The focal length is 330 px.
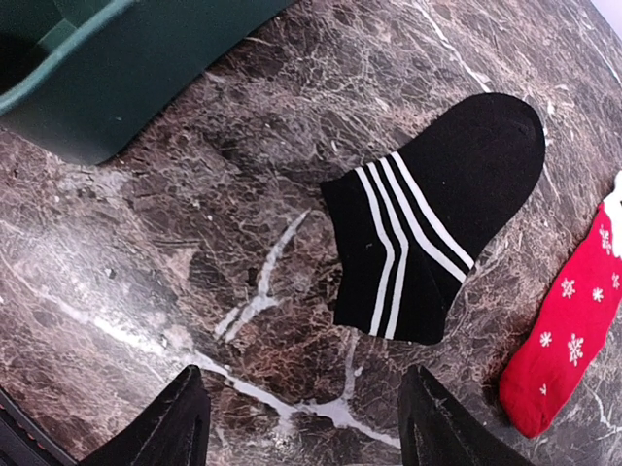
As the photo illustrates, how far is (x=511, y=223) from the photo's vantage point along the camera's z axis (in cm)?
17.9

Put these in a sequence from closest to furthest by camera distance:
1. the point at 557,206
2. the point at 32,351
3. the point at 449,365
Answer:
the point at 32,351, the point at 449,365, the point at 557,206

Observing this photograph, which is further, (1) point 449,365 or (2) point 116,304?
(1) point 449,365

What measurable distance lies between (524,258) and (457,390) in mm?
92

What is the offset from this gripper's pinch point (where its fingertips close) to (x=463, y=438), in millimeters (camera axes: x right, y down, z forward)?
(35, -7, -37)

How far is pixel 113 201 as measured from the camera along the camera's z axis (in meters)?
0.14

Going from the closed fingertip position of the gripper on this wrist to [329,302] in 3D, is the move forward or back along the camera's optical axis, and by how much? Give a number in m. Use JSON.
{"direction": "forward", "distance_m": 0.060}

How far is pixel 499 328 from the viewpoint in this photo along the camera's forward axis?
169mm

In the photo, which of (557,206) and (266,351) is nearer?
(266,351)

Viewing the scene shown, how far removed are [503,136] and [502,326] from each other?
119 millimetres

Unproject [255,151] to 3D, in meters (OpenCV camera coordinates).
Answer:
(-0.022, -0.039, 0.156)

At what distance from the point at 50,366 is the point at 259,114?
0.548 ft

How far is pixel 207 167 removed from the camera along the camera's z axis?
0.495ft

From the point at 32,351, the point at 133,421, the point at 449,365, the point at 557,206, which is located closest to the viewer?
the point at 133,421

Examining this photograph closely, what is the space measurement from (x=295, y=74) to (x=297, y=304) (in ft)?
0.39

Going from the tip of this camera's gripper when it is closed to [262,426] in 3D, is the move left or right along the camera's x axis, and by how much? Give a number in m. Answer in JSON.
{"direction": "left", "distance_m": 0.019}

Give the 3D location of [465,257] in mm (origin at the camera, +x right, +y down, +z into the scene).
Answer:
(89, 14, 166)

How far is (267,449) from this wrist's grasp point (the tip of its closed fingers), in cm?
7.3

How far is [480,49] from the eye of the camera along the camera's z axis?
0.20 m

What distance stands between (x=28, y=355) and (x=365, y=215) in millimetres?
187

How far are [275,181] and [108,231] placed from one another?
0.275 feet

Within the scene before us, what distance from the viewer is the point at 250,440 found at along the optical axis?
0.454 feet

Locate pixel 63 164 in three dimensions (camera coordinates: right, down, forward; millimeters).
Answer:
(-121, -35, 137)

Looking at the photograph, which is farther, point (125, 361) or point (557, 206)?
point (557, 206)

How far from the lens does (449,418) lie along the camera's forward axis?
0.06m

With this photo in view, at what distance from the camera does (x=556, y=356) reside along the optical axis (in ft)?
0.54

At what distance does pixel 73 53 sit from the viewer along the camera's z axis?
0.216 feet
